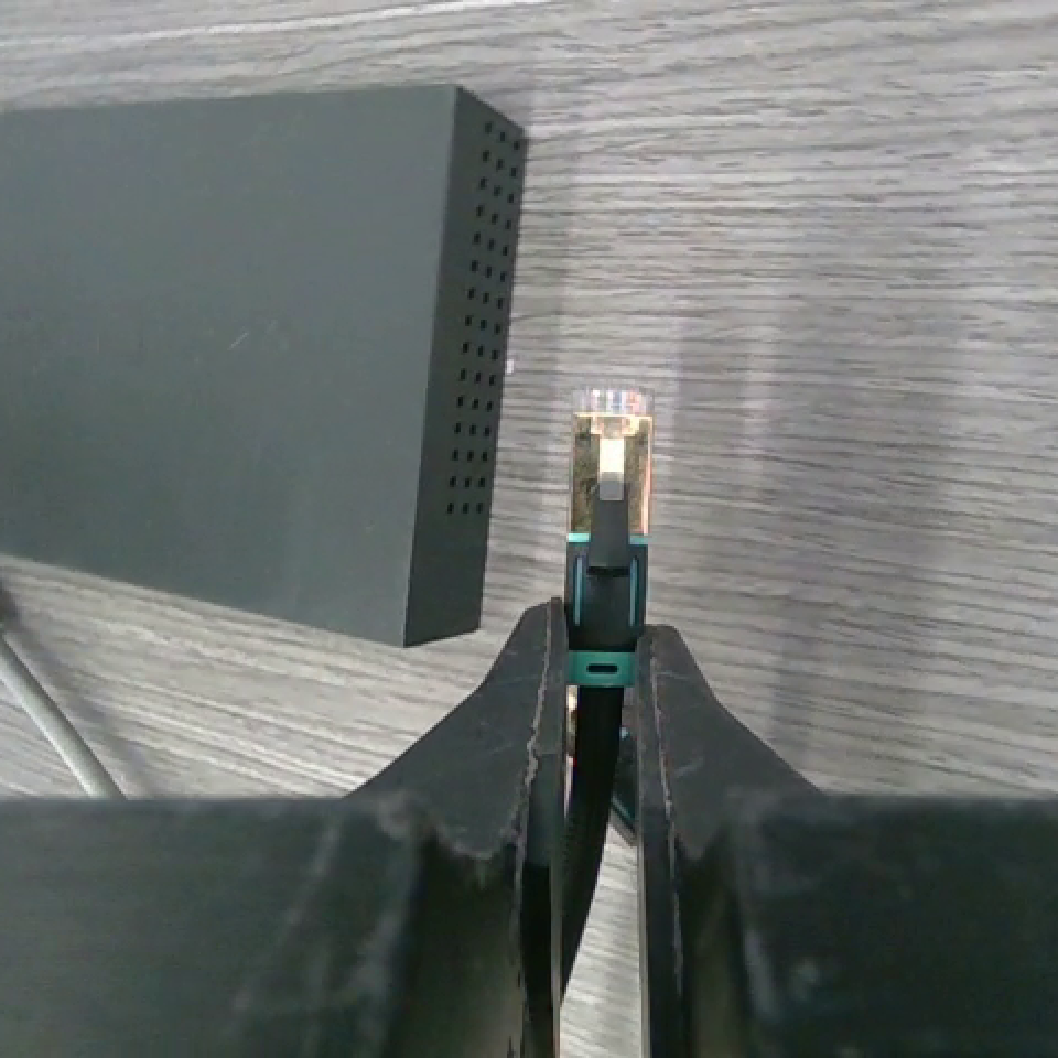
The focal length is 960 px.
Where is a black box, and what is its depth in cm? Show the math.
Location: (203, 307)
Edges: (190, 593), (213, 100)
Size in pixels = √((213 - 190)² + (593 - 100)²) = 494 px
Actual size ≈ 9.7 cm
Distance = focal length · actual size / size in pixels = 960 · 9.7 / 494 = 18.9 cm
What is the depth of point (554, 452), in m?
0.185
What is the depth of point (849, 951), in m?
0.031
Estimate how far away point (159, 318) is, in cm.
19.1
